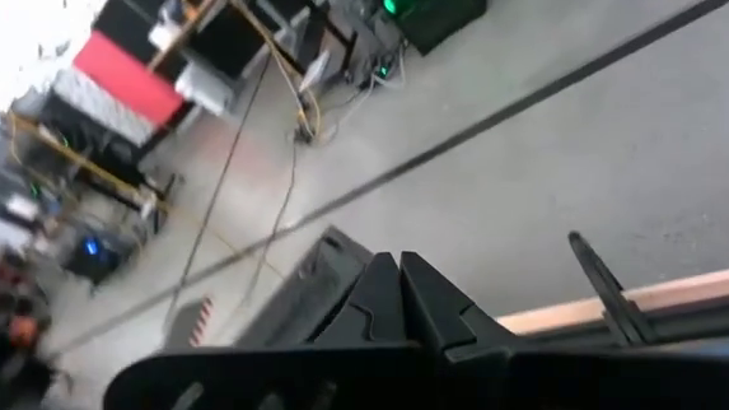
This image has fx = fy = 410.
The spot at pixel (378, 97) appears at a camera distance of 259 centimeters.
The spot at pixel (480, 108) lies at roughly 187 centimeters from the camera.
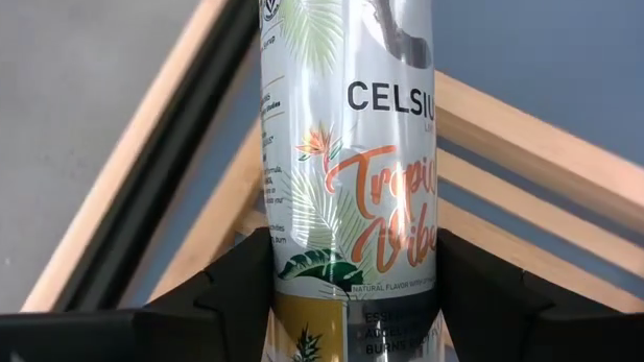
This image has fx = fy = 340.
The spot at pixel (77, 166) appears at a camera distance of 100 centimeters.
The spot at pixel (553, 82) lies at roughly 21 centimeters from the camera.
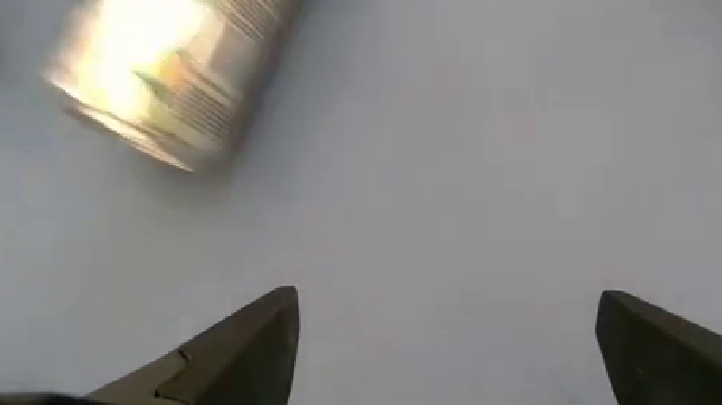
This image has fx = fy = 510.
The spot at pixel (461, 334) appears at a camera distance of 17 centimeters.
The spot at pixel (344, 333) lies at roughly 19 centimeters from the camera.
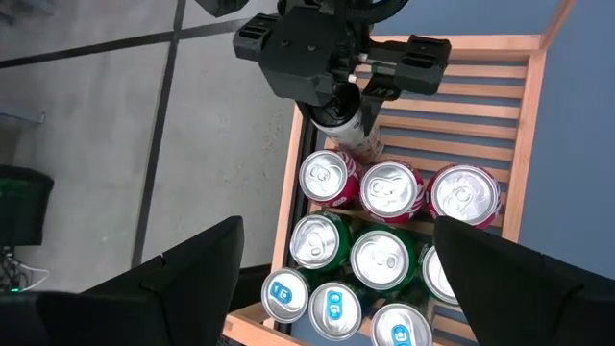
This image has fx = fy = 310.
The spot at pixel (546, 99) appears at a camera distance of 37 centimeters.
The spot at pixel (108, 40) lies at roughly 205 centimeters from the camera.
